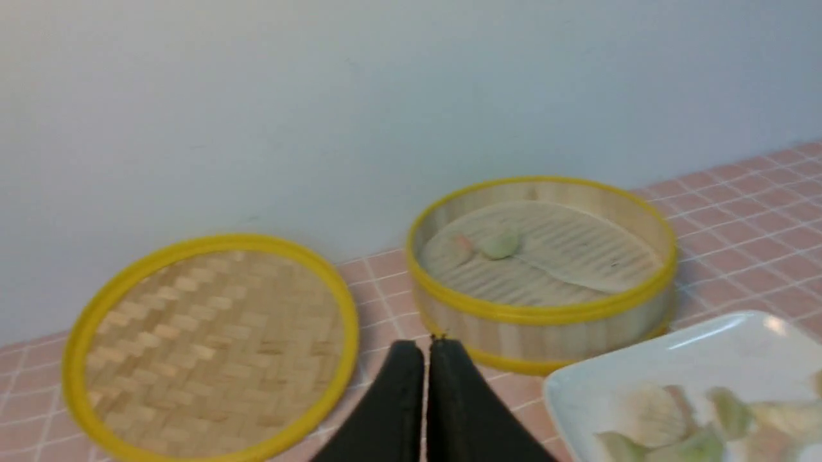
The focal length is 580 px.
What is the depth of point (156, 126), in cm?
56.0
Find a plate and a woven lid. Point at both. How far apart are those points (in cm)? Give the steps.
Plate: pixel (743, 351), depth ~ 48.9 cm
Woven lid: pixel (218, 369), depth ~ 53.8 cm
Difference in the image plane ~ 45.7 cm
Depth difference = 53.8 - 48.9 = 4.9 cm
Straight-line distance = sqrt(difference in the image plane**2 + depth difference**2) = sqrt(45.7**2 + 4.9**2) = 46.0 cm
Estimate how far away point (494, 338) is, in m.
0.498
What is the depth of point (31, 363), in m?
0.602
